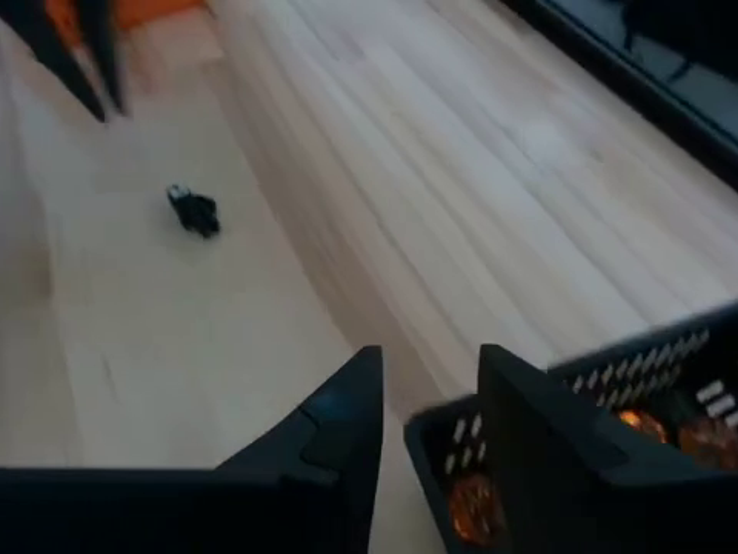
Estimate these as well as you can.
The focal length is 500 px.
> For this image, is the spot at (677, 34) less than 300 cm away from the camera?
yes
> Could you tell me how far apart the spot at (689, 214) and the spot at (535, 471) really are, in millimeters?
289 mm
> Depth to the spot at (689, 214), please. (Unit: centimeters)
29.8 cm
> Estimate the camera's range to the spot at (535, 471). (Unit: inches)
2.9 in
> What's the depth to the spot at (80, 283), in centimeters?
23.5 cm
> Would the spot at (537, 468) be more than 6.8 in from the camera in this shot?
no
